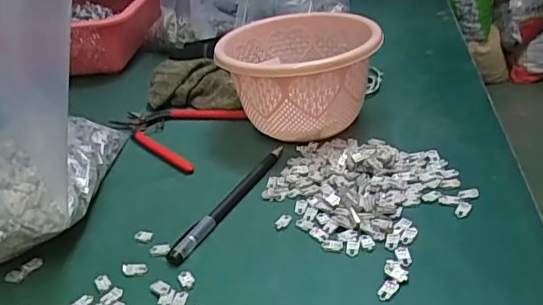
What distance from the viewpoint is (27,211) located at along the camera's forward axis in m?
0.350

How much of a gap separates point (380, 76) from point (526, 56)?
6.818ft

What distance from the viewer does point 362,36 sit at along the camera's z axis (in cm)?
49.8

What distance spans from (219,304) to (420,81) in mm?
354

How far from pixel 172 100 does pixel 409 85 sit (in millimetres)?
265

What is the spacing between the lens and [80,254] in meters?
0.373

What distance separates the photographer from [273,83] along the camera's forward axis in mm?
419

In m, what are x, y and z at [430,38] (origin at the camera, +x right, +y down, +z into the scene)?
(0.215, -0.154, 0.674)

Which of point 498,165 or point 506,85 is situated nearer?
point 498,165

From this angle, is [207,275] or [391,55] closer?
[207,275]

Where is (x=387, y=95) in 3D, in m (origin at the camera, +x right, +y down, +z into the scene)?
(0.121, -0.059, 0.525)

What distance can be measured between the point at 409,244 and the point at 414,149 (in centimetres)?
12.3

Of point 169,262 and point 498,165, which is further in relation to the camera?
point 498,165

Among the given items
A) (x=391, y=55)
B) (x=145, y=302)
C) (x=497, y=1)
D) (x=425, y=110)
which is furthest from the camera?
(x=497, y=1)

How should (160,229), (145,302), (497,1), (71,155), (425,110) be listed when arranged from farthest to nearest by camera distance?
(497,1), (425,110), (71,155), (160,229), (145,302)

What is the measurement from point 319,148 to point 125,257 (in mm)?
187

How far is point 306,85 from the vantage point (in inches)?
16.40

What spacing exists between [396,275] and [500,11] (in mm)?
2266

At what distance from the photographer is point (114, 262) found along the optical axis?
1.173ft

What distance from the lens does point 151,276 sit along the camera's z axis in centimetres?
34.2

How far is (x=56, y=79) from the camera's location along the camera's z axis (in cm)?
28.5

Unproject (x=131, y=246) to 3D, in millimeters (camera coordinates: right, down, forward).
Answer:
(-101, 68, 374)

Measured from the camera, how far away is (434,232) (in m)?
0.343
